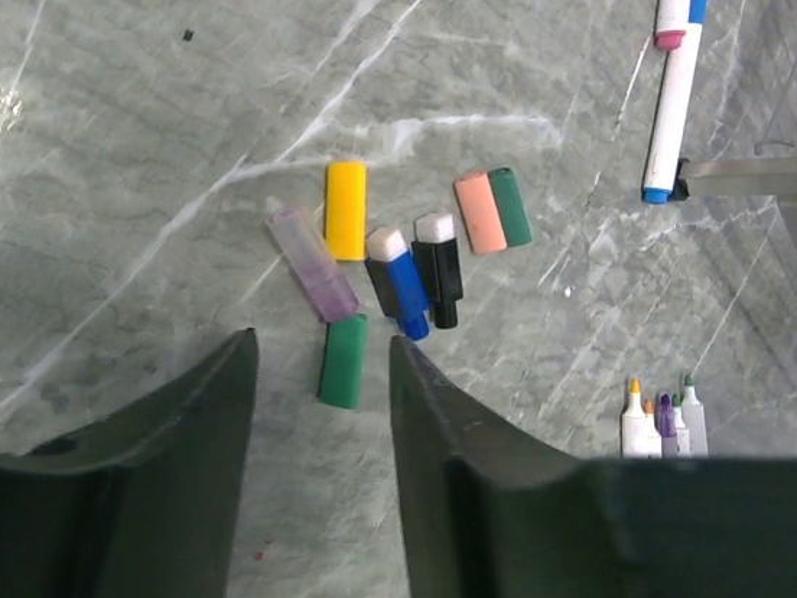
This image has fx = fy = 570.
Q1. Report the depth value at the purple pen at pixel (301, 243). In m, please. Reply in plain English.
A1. Along the camera's viewing axis, the purple pen at pixel (301, 243) is 0.175 m out.

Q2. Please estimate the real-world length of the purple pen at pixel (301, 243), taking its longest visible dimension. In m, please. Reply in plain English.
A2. Tip to tip, the purple pen at pixel (301, 243) measures about 0.039 m.

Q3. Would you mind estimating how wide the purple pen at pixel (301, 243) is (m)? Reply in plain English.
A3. The breadth of the purple pen at pixel (301, 243) is about 0.012 m.

